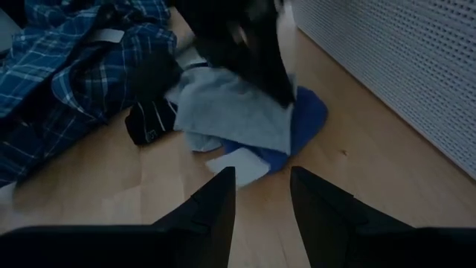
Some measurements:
Which thirds line could the white tag at pixel <111, 36> reach without crossing the centre of the frame: left or right?
A) right B) left
B

If this photo were rotated 90 degrees clockwise, would the white tag at pixel <111, 36> end up nearer the top or bottom?
A) top B) bottom
A

